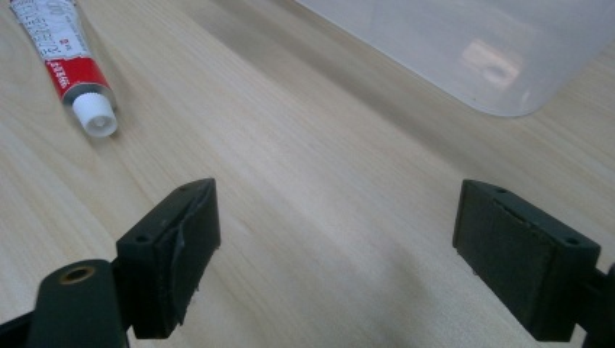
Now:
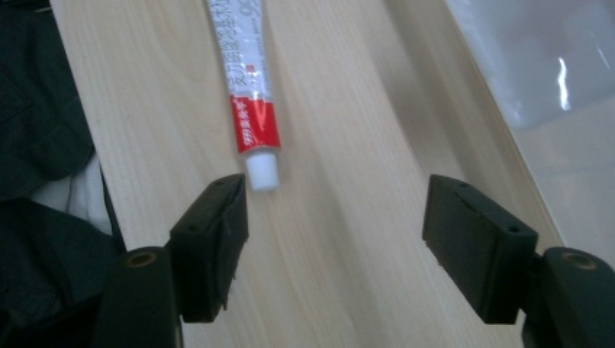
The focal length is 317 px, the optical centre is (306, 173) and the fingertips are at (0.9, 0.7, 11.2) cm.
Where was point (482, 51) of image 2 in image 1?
out of view
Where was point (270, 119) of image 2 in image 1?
[90, 67]
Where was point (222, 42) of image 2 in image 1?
[32, 32]
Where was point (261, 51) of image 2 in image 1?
[76, 30]
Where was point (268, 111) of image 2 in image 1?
[87, 62]
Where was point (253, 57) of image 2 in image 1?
[66, 34]
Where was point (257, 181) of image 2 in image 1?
[85, 117]
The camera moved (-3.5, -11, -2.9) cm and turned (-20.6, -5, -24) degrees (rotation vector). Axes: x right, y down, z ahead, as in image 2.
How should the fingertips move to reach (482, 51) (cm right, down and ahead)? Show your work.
Same point in image 1: out of view, so can't triangulate
Depth by eye ≈ 12.4 cm
Right of the camera = (x − centre x) × depth / focal length = (482 − 306) × 12.4 / 317 = 6.9 cm
Down from the camera = (y − centre y) × depth / focal length = (51 − 173) × 12.4 / 317 = -4.8 cm
From the fingertips = (right, down, depth) − fingertips = (6.9, -4.8, 12.4) − (0.9, 0.7, 11.2) = (6.0, -5.5, 1.2) cm
Between the fingers? no
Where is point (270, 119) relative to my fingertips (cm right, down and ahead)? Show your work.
Same point in image 1: (90, 67)
Lens distortion: small
With the camera's turn undone = (90, 67) rotated by (20.6, 5, 24) degrees = (176, -171)
Shift in y = -171 − 119 = -290 px
Pixels from centre = -171 − 173 = -344 px
Depth = (focal length × move down − pixels from centre × move ahead) / shift = (317 × (-11) − (-344) × (-2.9)) / (-290) = (-3487 − 997.6) / (-290) = -4484.6 / (-290) = 15.5 cm
Right of the camera = (x − centre x) × depth / focal length = (270 − 306) × 15.5 / 317 = -1.8 cm
Down from the camera = (y − centre y) × depth / focal length = (119 − 173) × 15.5 / 317 = -2.6 cm
From the fingertips = (right, down, depth) − fingertips = (-1.8, -2.6, 15.5) − (0.9, 0.7, 11.2) = (-2.7, -3.3, 4.3) cm
Between the fingers? no
